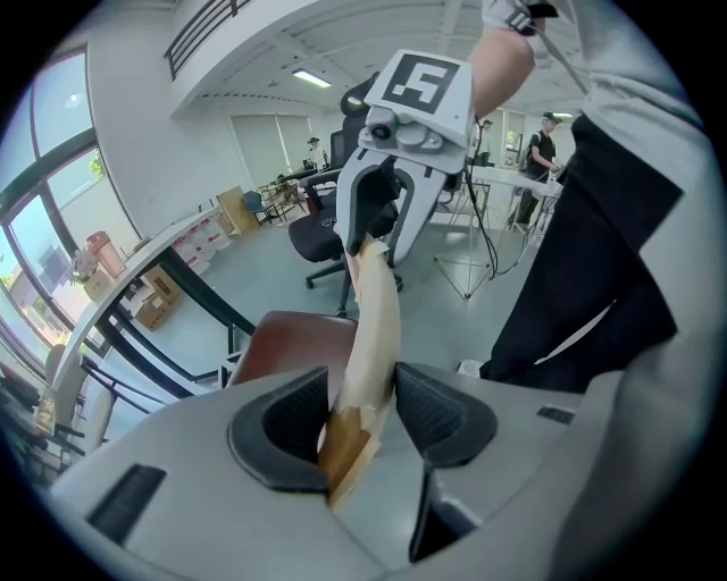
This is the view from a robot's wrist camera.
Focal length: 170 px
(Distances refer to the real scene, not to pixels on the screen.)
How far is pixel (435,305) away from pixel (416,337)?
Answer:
24.9 centimetres.
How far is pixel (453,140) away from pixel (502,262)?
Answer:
153.0 centimetres.
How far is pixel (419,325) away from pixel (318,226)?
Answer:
79.4 centimetres.
